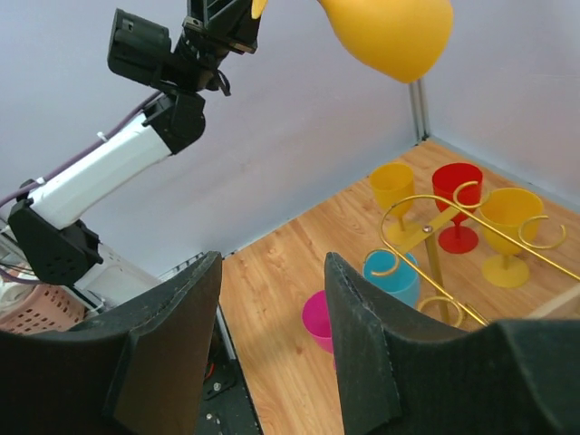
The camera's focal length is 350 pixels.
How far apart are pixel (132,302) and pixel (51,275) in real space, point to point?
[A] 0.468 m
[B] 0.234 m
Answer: [A] 0.468 m
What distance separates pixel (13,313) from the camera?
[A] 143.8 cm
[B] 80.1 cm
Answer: [B] 80.1 cm
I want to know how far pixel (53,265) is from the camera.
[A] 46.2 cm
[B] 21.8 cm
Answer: [A] 46.2 cm
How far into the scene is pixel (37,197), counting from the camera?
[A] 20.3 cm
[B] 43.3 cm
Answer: [B] 43.3 cm
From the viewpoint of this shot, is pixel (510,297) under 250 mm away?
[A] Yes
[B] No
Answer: [B] No
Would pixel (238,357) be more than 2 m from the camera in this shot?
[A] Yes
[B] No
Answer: [B] No
